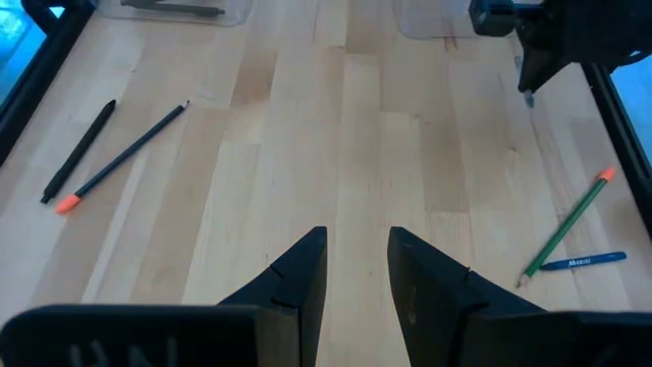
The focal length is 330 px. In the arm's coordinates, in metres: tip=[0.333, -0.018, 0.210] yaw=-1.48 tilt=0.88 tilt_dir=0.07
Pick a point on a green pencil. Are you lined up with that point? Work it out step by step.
Green pencil: at (607, 173)
Going straight down, the gripper lands at: (335, 329)
Gap right in the image ≈ 0.309 m
Gap up in the image ≈ 0.161 m
Image right, in the arm's axes = (cos(yaw), sin(yaw)) = (cos(-1.48), sin(-1.48)) = (0.091, -0.996)
Image up, in the arm's axes = (-sin(yaw), cos(yaw)) = (0.996, 0.091)
Move = gap right · image right + gap up · image up = 0.309 · (0.091, -0.996) + 0.161 · (0.996, 0.091) = (0.188, -0.293) m
Target = tip + move = (0.333, -0.018) + (0.188, -0.293) = (0.521, -0.311) m
Length of the move = √(0.188² + (-0.293)²) = 0.348 m
Lined up (within 0.02 m)? 0.348 ≥ 0.02, so no
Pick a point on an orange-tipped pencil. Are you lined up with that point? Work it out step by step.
Orange-tipped pencil: at (64, 207)
Going straight down, the gripper lands at: (335, 329)
Gap right in the image ≈ -0.286 m
Gap up in the image ≈ 0.115 m
Image right, in the arm's axes = (cos(yaw), sin(yaw)) = (cos(-1.48), sin(-1.48)) = (0.091, -0.996)
Image up, in the arm's axes = (-sin(yaw), cos(yaw)) = (0.996, 0.091)
Move = gap right · image right + gap up · image up = -0.286 · (0.091, -0.996) + 0.115 · (0.996, 0.091) = (0.089, 0.295) m
Target = tip + move = (0.333, -0.018) + (0.089, 0.295) = (0.422, 0.277) m
Length of the move = √(0.089² + 0.295²) = 0.308 m
Lined up (within 0.02 m)? 0.308 ≥ 0.02, so no
